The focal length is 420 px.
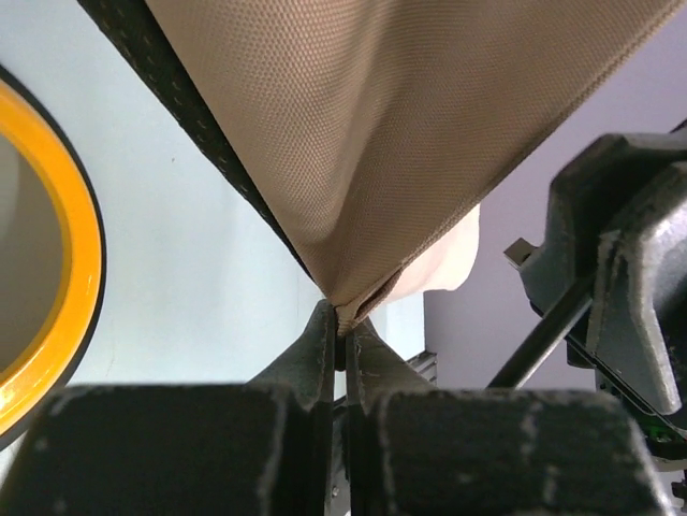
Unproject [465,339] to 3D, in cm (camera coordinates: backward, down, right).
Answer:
(-84.7, 15.7, 23.9)

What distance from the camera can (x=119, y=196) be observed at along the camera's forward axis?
0.875ft

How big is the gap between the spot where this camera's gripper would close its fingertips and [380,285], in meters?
0.04

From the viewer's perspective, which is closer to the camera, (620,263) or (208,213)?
(620,263)

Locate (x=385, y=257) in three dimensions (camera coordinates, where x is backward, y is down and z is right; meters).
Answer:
(-0.114, -0.001, 0.011)

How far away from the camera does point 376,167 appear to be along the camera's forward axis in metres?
0.11

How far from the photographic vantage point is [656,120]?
2.317 feet

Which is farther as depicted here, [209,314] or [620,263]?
[209,314]

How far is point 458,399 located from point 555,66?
8.3cm

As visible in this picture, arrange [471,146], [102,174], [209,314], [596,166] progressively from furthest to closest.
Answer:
[209,314] > [102,174] > [471,146] > [596,166]

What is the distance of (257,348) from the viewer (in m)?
0.38

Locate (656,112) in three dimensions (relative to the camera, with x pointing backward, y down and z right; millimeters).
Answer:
(-706, -253, 526)

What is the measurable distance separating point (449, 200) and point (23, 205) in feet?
0.73

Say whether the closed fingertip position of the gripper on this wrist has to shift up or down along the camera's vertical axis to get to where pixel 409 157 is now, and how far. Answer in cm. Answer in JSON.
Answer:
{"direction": "up", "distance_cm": 4.5}

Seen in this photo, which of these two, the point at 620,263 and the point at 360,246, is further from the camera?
the point at 360,246

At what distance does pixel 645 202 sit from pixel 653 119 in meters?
0.83

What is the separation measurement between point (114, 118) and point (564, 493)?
1.003 feet

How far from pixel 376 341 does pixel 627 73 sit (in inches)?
33.77

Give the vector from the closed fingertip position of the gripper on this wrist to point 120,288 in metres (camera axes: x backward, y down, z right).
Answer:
(-0.117, 0.000, -0.143)

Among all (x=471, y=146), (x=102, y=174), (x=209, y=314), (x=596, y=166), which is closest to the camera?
(x=596, y=166)

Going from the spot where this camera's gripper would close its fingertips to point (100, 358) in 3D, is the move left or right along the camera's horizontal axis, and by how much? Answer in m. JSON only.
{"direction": "left", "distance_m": 0.149}

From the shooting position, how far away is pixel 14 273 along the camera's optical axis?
0.21 metres

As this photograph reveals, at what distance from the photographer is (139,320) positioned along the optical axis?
277 millimetres

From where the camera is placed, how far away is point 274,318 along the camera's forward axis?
406 millimetres

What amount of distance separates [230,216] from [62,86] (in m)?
0.15

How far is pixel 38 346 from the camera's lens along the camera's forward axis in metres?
0.18

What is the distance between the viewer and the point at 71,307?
19.9cm
